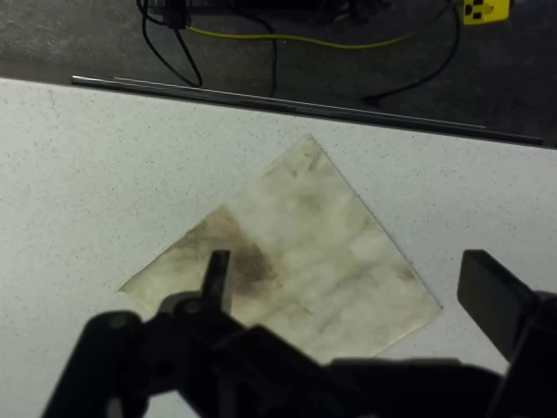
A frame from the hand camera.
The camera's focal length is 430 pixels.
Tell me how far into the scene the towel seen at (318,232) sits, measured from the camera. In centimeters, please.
50.3 centimeters
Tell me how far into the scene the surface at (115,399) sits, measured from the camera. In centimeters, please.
8.4 centimeters
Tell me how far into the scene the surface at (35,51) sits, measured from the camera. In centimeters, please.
124.6 centimeters
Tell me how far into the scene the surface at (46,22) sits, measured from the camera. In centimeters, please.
122.2 centimeters
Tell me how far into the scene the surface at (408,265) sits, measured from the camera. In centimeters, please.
52.1 centimeters
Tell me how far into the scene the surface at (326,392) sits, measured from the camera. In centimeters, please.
7.7 centimeters
